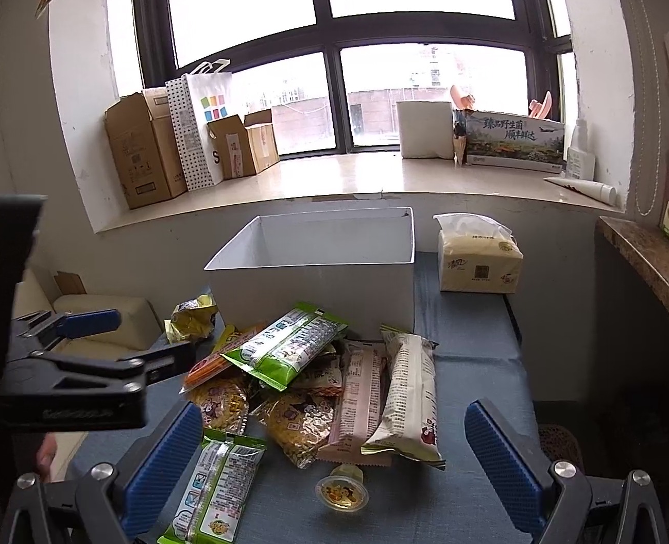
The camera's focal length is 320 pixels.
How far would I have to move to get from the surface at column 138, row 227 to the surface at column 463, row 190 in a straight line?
83 centimetres.
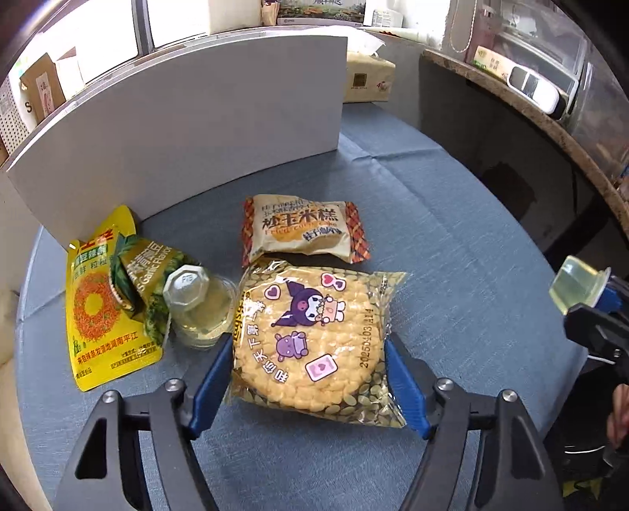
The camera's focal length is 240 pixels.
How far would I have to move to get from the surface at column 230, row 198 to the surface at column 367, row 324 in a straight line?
14 centimetres.
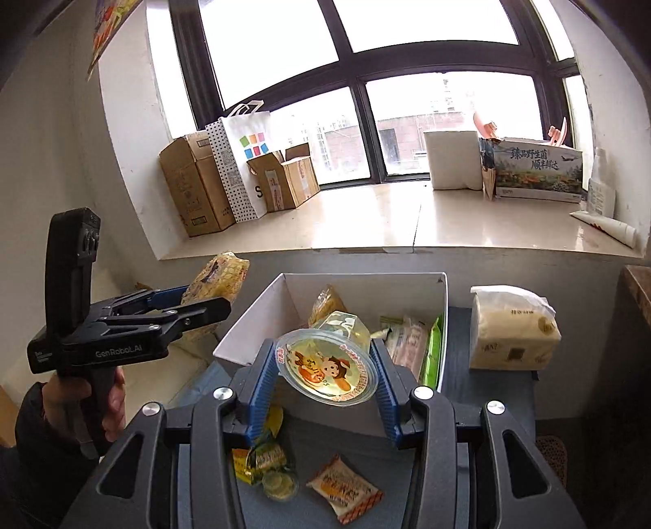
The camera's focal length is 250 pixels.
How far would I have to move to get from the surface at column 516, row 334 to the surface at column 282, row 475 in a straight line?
35 centimetres.
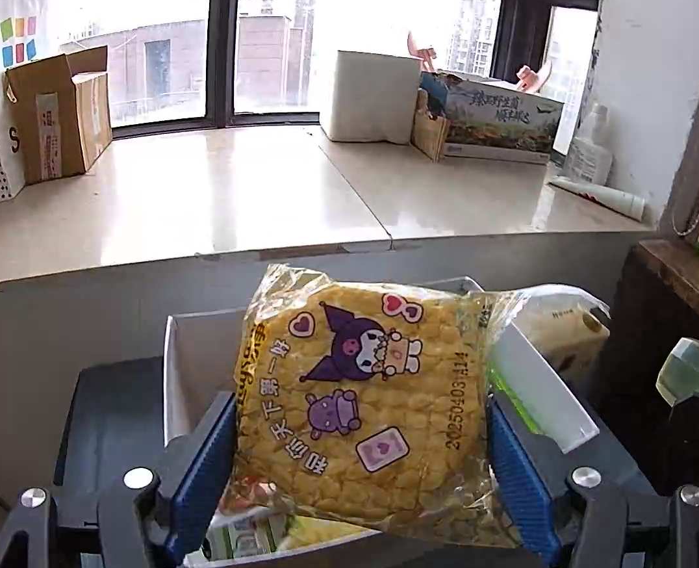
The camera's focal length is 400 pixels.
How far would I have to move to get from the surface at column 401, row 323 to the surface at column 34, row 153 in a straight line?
71 centimetres.
